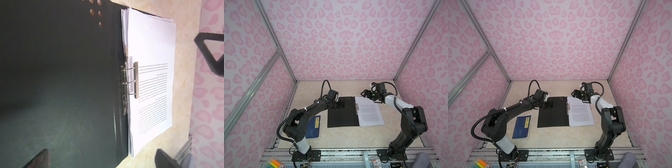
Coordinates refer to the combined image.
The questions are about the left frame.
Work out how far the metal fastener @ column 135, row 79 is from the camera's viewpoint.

Roughly 0.227m.

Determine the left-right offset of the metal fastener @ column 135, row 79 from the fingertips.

Right: 0.073m.

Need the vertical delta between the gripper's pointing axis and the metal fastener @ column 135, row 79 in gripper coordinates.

Up: 0.008m.

